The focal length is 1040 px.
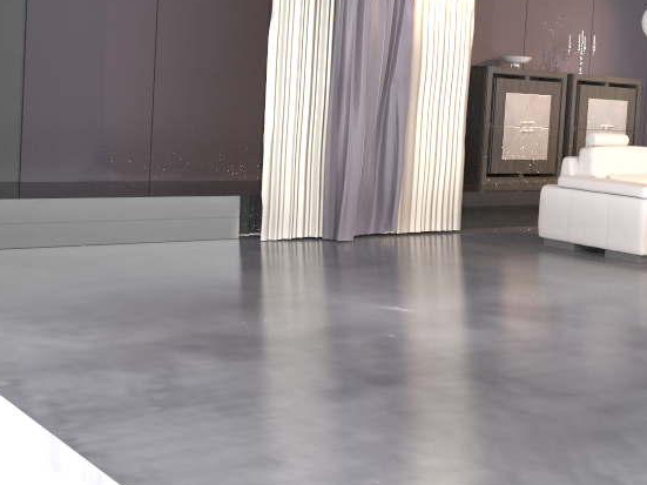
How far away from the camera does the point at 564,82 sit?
32.4ft

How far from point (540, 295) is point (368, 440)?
2768 mm

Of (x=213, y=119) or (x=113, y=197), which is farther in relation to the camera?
(x=213, y=119)

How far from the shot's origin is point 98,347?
407 cm

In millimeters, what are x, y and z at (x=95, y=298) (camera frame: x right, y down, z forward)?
(-1073, 262, 4960)

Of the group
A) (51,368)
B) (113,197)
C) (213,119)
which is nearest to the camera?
(51,368)

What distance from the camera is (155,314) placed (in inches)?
185

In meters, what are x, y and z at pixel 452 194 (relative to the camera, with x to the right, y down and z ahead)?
(1.02, -0.38, 8.16)

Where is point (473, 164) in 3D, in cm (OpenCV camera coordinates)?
(138, -71, 948)

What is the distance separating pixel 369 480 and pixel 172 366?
1.23 meters

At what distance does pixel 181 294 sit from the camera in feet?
17.0

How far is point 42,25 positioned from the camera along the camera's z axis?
7.20 meters

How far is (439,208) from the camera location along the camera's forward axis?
809 cm

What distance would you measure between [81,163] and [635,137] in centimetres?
590

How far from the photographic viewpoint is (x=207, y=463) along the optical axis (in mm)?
2885

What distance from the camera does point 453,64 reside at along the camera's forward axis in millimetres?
8005

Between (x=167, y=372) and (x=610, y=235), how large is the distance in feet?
14.2

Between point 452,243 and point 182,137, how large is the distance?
2.22m

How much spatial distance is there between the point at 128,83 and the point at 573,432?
17.0ft

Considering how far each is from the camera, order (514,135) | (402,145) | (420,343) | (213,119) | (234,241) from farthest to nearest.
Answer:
(514,135) → (213,119) → (402,145) → (234,241) → (420,343)

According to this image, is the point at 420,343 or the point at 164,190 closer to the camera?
the point at 420,343

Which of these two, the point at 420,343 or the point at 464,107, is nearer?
the point at 420,343

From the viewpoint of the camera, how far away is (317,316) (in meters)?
4.83
